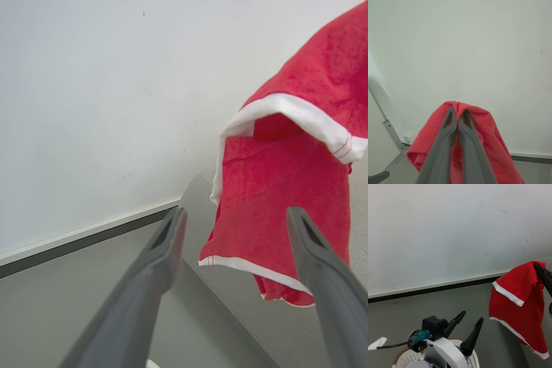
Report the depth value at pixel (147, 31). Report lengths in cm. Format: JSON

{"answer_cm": 59}

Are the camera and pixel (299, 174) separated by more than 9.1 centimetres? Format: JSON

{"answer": true}

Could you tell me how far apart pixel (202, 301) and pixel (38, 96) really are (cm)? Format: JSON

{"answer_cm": 61}

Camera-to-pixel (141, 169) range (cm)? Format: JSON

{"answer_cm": 77}

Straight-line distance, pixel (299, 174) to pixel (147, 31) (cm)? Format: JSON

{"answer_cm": 57}

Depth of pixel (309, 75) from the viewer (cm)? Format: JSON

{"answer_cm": 14}

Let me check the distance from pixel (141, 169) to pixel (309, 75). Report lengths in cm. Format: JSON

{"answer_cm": 66}

